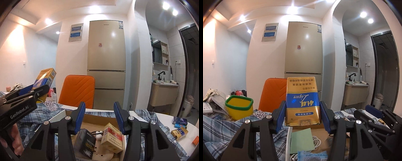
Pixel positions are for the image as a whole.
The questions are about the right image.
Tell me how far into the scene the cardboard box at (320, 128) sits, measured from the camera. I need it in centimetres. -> 26.6 centimetres.
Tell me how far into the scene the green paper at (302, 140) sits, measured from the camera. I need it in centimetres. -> 18.1 centimetres.
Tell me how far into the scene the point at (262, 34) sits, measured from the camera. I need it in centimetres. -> 130.0 centimetres.
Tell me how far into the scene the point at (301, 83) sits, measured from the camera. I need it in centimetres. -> 13.3 centimetres.
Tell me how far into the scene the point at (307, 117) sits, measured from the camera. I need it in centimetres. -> 9.9 centimetres.
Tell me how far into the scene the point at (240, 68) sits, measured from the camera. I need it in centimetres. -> 234.2 centimetres.
